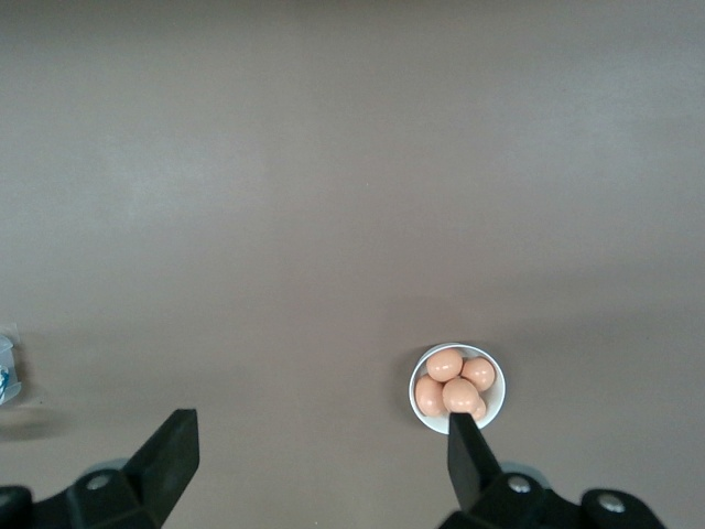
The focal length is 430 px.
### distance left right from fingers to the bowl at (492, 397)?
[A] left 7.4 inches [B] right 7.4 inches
[B]

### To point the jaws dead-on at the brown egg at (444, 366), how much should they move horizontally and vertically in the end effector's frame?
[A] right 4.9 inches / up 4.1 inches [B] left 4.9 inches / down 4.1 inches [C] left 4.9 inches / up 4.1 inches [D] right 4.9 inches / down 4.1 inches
[D]

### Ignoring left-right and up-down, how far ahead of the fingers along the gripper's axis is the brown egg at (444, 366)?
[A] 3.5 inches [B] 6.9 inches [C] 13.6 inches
[C]

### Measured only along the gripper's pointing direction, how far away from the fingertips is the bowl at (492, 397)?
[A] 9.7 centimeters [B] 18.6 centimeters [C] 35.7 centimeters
[C]

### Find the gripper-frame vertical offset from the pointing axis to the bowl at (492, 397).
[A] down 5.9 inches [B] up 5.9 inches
[A]

